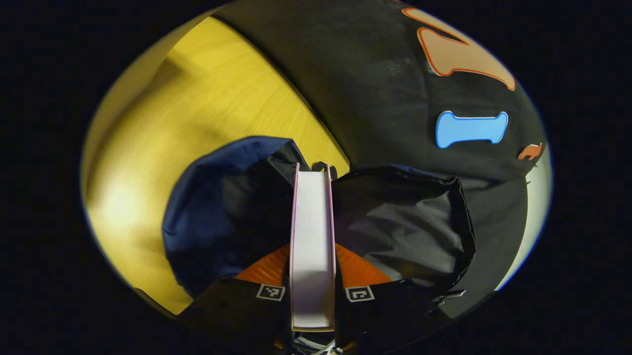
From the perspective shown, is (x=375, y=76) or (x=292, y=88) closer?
(x=375, y=76)

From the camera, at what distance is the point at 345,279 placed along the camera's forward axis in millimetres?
77

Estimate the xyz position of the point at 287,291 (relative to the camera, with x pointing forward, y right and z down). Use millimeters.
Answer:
(65, -16, 69)

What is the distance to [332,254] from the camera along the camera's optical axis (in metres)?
0.100

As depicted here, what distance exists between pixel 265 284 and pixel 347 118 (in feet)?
1.466

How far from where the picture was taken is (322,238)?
110 millimetres

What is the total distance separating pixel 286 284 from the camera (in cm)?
7.4

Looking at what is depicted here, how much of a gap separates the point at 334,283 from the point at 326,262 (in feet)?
0.061

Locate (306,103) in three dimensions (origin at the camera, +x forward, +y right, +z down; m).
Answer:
(0.404, -0.027, -0.249)

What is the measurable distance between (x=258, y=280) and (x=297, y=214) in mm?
67

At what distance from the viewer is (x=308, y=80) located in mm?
312

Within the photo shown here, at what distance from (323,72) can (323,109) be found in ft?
0.448

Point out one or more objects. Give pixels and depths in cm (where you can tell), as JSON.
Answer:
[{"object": "book", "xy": [312, 246], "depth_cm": 10.5}, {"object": "yellow tabletop", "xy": [197, 98], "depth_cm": 17.3}, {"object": "open schoolbag", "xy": [217, 217]}]

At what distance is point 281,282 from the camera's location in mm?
75

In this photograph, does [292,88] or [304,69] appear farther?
[292,88]

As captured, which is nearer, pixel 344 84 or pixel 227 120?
pixel 227 120

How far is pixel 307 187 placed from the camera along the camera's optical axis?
5.71 inches

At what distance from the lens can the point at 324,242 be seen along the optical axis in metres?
0.107
